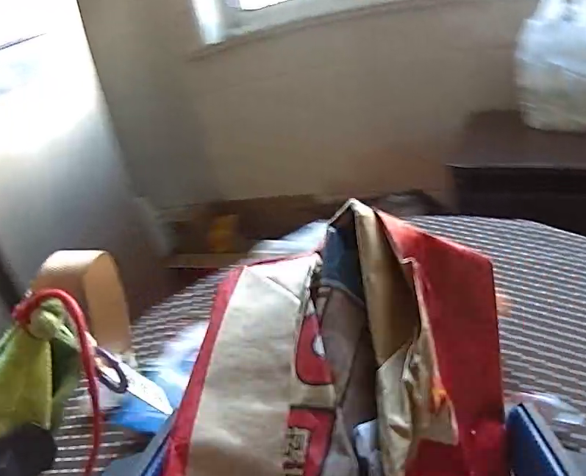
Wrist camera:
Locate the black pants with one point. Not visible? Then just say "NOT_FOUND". NOT_FOUND
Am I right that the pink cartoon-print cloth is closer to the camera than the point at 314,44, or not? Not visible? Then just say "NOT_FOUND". NOT_FOUND
